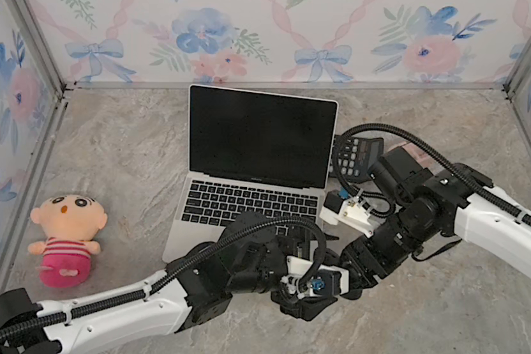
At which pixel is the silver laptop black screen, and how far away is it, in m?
(277, 172), 1.037 m
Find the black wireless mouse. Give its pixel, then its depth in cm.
(306, 308), 69.6 cm
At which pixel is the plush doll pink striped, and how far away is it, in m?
(71, 225), 0.898 m
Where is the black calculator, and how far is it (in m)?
(357, 154), 1.061 m
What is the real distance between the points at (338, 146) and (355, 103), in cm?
16.6
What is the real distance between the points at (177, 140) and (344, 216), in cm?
51.2
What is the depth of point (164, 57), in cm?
119.8
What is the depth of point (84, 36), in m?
1.146
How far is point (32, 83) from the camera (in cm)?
116.0
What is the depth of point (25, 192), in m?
1.073
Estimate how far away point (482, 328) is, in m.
0.854
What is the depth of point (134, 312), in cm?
52.9
